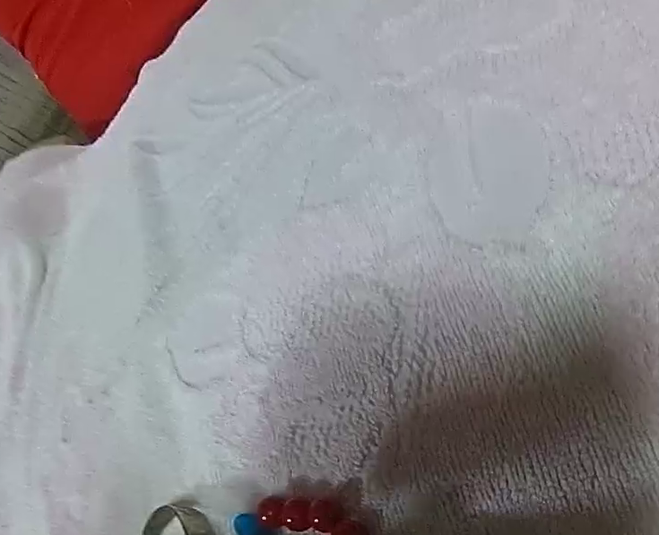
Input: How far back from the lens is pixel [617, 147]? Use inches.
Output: Maybe 5 in.
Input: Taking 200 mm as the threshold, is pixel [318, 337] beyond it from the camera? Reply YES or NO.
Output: NO
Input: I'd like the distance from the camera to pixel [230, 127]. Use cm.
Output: 28 cm.
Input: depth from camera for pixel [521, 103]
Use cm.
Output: 16 cm or so.
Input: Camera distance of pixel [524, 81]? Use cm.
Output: Roughly 16 cm from the viewpoint.
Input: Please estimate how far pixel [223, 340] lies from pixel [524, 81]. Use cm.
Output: About 14 cm apart.
